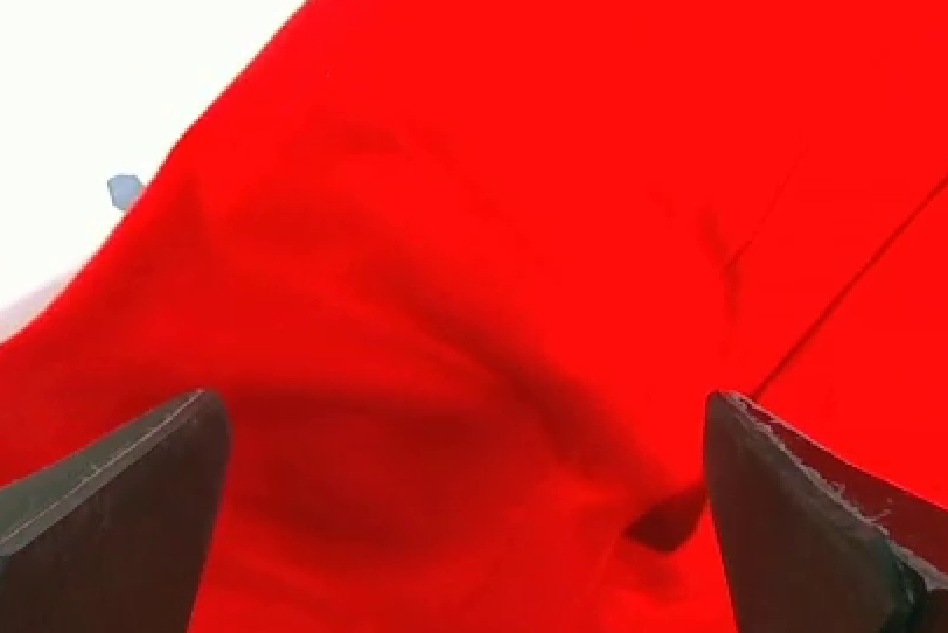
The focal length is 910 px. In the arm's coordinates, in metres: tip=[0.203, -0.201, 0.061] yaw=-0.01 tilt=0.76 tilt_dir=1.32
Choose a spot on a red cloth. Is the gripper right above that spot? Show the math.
Red cloth: pixel (718, 85)
Going straight down, the gripper lands at: (426, 360)
Error right in the picture ≈ 0.065 m
Error up in the picture ≈ 0.058 m
Picture right, in the arm's axes = (cos(yaw), sin(yaw)) = (cos(-0.01), sin(-0.01)) = (1.000, -0.010)
Picture up, in the arm's axes = (-sin(yaw), cos(yaw)) = (0.010, 1.000)
Move = error right × picture right + error up × picture up = 0.065 × (1.000, -0.010) + 0.058 × (0.010, 1.000) = (0.066, 0.057) m
Target = tip + move = (0.203, -0.201) + (0.066, 0.057) = (0.269, -0.144) m
Length of the move = √(0.066² + 0.057²) = 0.087 m
Lined up (within 0.02 m)? 0.087 ≥ 0.02, so no
